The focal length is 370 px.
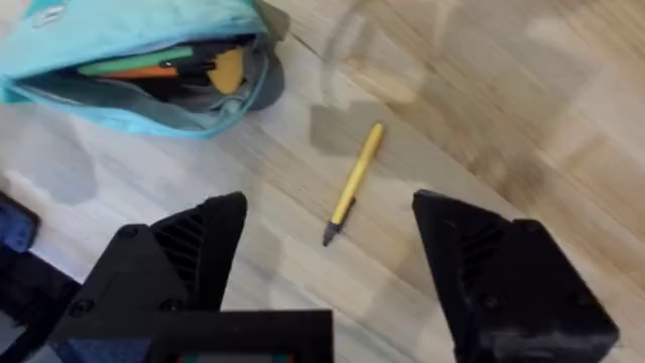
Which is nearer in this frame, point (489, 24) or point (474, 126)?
point (489, 24)

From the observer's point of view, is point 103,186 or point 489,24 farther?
point 103,186

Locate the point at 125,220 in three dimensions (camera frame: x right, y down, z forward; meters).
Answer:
(-0.242, 0.053, 0.443)

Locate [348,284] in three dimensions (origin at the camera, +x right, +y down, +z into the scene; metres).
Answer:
(0.024, 0.124, 0.419)

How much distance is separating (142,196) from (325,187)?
0.216 m

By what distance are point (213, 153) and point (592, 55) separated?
339mm

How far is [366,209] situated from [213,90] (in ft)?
0.601

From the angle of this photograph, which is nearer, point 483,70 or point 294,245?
point 483,70

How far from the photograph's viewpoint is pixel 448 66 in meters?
0.298

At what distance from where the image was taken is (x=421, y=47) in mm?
296

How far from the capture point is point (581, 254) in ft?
1.141

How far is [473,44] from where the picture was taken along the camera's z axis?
0.288m

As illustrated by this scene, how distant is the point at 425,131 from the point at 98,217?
0.398 metres

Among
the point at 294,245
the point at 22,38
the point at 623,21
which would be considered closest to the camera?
the point at 623,21

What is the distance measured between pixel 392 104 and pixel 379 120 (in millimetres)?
18

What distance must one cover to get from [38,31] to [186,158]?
159 mm

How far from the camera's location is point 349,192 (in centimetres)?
35.8

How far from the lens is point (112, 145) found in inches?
15.73

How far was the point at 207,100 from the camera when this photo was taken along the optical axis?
31.8cm

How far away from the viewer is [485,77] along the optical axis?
11.67 inches

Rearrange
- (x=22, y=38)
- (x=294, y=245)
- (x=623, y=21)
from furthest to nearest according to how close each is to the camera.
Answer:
(x=294, y=245) → (x=22, y=38) → (x=623, y=21)

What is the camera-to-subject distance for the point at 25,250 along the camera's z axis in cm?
48.0

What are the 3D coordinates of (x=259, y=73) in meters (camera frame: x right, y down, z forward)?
(-0.054, -0.083, 0.296)
